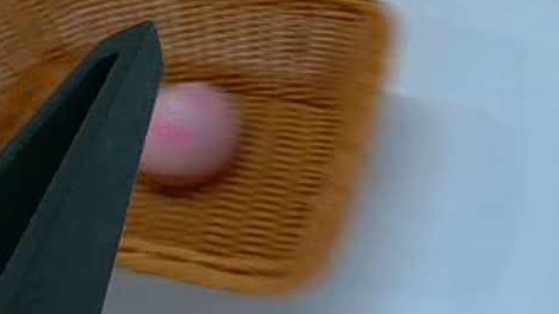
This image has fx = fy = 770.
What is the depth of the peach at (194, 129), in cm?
46.9
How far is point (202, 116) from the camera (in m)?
0.461
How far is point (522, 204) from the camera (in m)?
0.456
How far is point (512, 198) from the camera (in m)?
0.459
